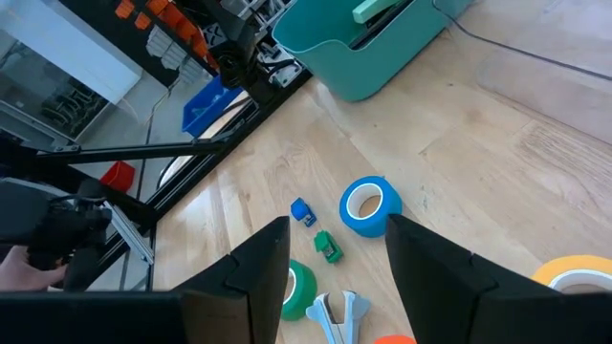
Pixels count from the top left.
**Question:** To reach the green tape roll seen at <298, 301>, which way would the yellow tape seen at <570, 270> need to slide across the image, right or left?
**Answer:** Left.

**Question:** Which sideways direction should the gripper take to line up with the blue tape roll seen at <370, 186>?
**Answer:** Right.

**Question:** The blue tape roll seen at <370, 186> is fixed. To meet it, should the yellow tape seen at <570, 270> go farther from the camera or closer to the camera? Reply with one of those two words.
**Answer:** Farther.

